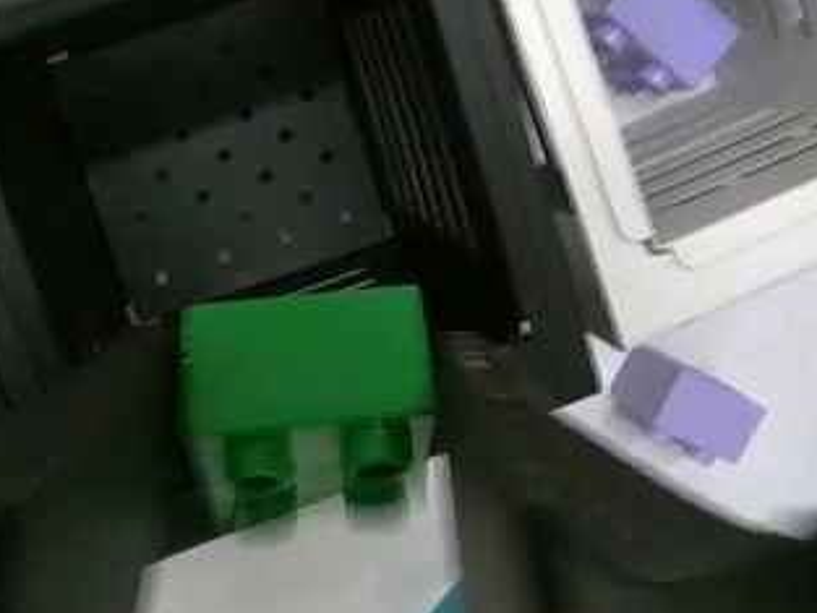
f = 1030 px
Input: Which of the lilac brick located at x=693, y=410 or the green brick located at x=311, y=389 could the wrist camera touch with a shorter straight move?
Output: the green brick
Input: Scanning the image like a line of Arabic text, which would you come to first, the green brick located at x=311, y=389 or the lilac brick located at x=693, y=410?
Output: the lilac brick
Input: Is the green brick located at x=311, y=389's pixel column index in the image higher than the lilac brick located at x=693, y=410's?
Output: no
Input: Suppose someone stood far beyond both objects, looking straight back toward the camera. Which would be farther from them, the lilac brick located at x=693, y=410 or the green brick located at x=311, y=389?
Output: the green brick
